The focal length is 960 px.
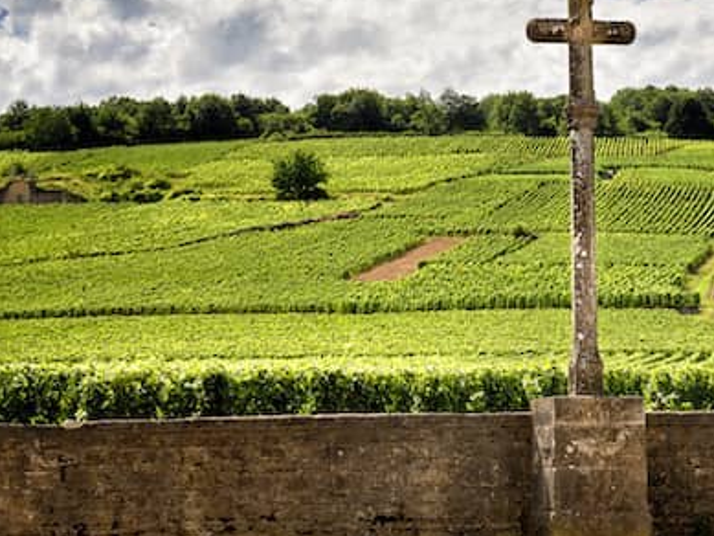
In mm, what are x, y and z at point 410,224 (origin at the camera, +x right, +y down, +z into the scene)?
(4070, -3276, 72994)

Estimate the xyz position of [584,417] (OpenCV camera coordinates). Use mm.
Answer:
(2529, 1664, 10598)

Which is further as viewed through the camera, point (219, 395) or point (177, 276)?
point (177, 276)

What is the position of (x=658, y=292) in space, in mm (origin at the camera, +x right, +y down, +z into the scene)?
(16424, 1375, 51468)

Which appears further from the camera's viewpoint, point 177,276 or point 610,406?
point 177,276

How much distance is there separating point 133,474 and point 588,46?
7243 millimetres

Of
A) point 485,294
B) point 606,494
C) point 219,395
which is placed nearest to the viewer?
point 606,494

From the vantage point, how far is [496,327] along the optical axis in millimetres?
47132

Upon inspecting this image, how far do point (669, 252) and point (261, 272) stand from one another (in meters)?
26.3

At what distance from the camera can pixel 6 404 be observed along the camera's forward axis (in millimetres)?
25128

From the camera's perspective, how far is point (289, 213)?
258 feet

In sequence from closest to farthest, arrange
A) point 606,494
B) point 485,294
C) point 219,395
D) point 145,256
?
point 606,494
point 219,395
point 485,294
point 145,256

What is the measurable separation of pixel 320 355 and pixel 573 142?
102 feet

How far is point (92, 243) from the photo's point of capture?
236ft

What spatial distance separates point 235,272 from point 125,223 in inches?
809

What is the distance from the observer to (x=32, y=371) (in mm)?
25537

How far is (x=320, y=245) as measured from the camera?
222ft

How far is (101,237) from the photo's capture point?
73.8 metres

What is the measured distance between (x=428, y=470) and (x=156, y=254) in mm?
58785

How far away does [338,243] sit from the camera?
6822 cm

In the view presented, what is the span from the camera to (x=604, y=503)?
10.5 metres

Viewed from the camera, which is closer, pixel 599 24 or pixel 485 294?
pixel 599 24

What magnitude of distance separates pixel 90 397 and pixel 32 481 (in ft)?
41.1
